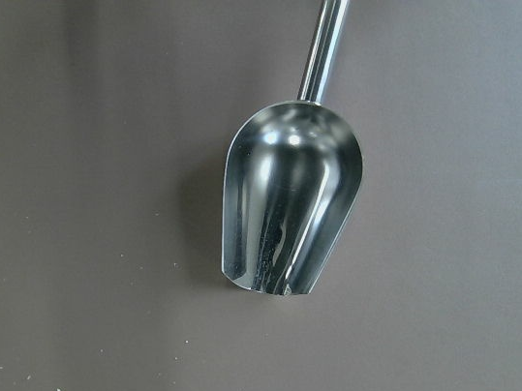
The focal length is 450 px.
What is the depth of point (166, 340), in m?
0.365
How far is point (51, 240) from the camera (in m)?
0.365
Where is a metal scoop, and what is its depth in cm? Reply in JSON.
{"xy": [293, 164], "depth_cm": 33.7}
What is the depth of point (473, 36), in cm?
35.1
